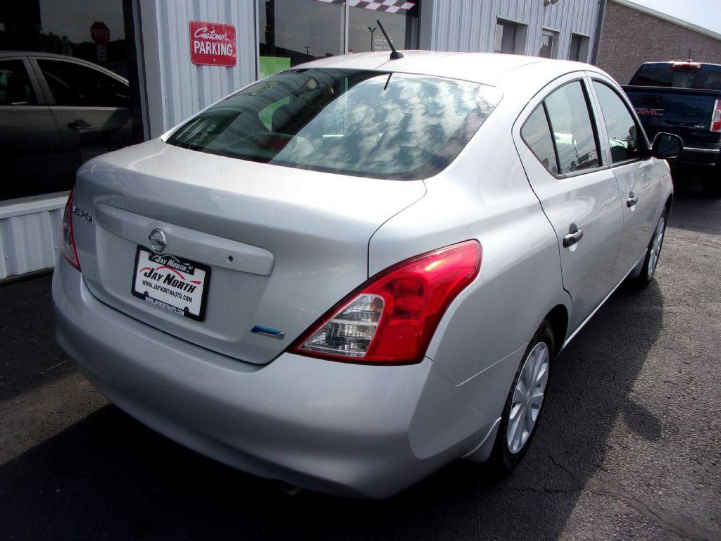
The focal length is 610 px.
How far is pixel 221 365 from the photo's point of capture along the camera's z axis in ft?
5.75

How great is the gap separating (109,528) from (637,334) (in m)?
3.34

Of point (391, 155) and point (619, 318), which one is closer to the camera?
point (391, 155)

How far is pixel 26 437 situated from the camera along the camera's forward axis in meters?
2.55

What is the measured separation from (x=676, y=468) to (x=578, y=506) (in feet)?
1.92

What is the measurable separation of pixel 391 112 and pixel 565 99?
37.7 inches

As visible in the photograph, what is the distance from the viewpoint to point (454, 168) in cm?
199

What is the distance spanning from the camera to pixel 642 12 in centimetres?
2931

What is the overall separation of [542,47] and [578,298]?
991 cm

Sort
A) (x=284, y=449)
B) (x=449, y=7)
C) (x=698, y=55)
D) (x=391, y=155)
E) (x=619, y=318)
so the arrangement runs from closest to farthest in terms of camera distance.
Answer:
(x=284, y=449)
(x=391, y=155)
(x=619, y=318)
(x=449, y=7)
(x=698, y=55)

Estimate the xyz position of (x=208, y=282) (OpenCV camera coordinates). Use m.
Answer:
(-0.45, 0.03, 1.79)

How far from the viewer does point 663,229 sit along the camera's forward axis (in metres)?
5.01

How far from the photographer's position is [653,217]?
4.13 m

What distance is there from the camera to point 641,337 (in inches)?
156

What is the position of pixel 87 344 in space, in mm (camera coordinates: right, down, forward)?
(-917, 250, 2037)

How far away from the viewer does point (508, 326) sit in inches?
78.5

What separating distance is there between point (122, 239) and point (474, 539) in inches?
62.4

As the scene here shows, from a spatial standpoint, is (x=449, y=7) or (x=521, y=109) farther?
(x=449, y=7)

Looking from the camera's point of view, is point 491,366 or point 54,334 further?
point 54,334

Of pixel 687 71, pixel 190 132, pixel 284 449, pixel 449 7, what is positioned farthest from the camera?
pixel 687 71

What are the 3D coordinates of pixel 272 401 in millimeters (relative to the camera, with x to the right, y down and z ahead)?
(-240, 357, 1646)

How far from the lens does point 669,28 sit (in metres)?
29.2

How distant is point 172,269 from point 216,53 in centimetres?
391
